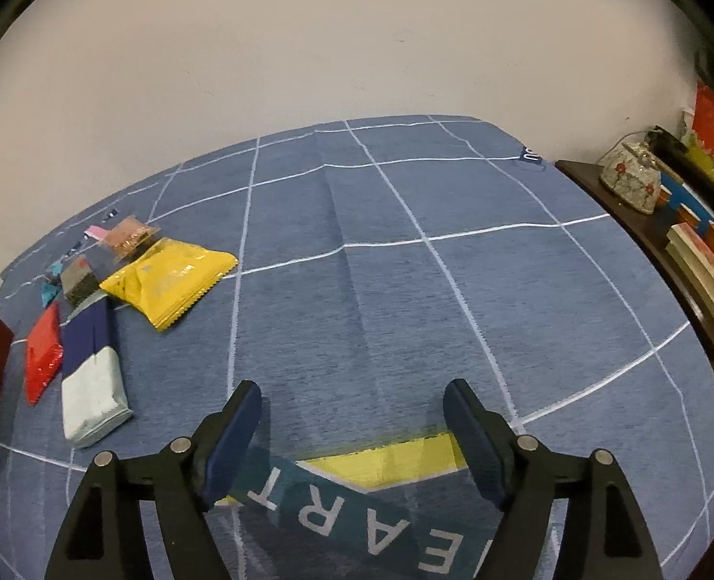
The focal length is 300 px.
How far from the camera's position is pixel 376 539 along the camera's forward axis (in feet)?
0.26

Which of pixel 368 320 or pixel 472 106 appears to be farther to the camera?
pixel 472 106

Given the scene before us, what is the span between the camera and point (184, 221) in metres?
0.24

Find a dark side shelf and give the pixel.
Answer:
(664, 231)

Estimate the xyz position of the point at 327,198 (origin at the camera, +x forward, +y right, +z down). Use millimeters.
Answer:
(231, -23, -75)

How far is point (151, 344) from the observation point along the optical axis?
0.15m

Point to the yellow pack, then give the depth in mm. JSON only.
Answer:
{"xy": [171, 279], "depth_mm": 160}

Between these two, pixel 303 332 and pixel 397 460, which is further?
pixel 303 332

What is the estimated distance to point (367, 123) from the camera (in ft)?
1.19

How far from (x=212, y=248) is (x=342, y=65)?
0.32m

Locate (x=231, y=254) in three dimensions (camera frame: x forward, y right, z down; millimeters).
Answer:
(194, -89, -26)

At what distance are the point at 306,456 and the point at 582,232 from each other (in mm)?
251

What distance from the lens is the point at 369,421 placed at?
0.11 m

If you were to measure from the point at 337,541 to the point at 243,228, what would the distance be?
211 mm

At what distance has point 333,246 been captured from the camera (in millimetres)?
188

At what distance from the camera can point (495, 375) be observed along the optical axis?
4.75 inches

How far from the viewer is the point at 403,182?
240 mm

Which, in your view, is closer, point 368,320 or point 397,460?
point 397,460

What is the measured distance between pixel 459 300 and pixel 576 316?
75 millimetres
